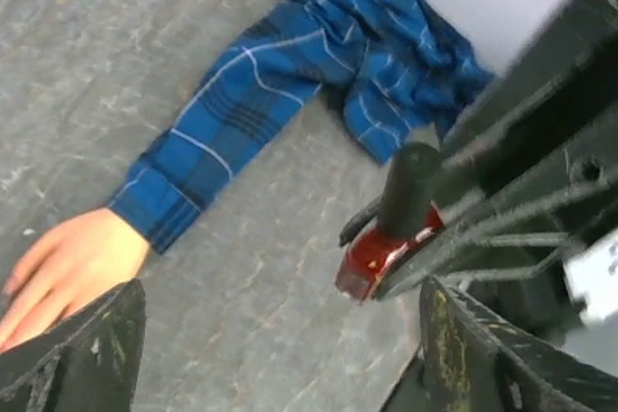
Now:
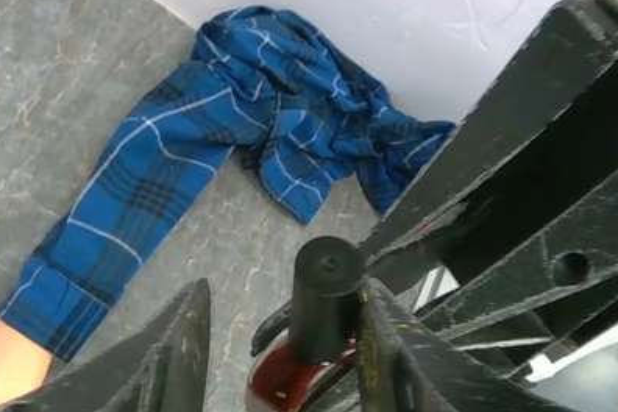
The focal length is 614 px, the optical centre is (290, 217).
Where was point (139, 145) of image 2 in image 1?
[237, 73]
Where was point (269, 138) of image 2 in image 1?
[355, 79]
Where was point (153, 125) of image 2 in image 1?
[251, 55]
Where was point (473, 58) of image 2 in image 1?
hidden
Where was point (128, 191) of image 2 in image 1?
[225, 112]
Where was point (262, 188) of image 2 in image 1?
[344, 127]
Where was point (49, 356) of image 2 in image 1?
[147, 246]
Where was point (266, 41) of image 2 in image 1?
out of view
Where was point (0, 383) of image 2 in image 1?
[106, 260]
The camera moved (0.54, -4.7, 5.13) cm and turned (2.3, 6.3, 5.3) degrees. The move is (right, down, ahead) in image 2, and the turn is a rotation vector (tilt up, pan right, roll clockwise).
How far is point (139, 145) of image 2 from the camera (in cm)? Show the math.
Match in image 1: (237, 73)
Lens distortion: small
With the camera's turn undone = (237, 73) rotated by (-2.3, -6.3, -5.3) degrees = (157, 105)
Shift in y = 105 - 145 = -40 px
Pixels from centre = 105 - 217 = -112 px
Depth = (focal length · move down - pixels from centre · move ahead) / shift = (614 · (-4.7) - (-112) · 5.13) / (-40) = (-2885.8 - (-574.56)) / (-40) = -2311.24 / (-40) = 57.8 cm
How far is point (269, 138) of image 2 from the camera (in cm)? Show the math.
Match in image 1: (355, 79)
Lens distortion: small
With the camera's turn undone = (355, 79) rotated by (-2.3, -6.3, -5.3) degrees = (275, 103)
Shift in y = 103 - 138 = -35 px
Pixels from centre = 103 - 217 = -114 px
Depth = (focal length · move down - pixels from centre · move ahead) / shift = (614 · (-4.7) - (-114) · 5.13) / (-35) = (-2885.8 - (-584.82)) / (-35) = -2300.98 / (-35) = 65.7 cm
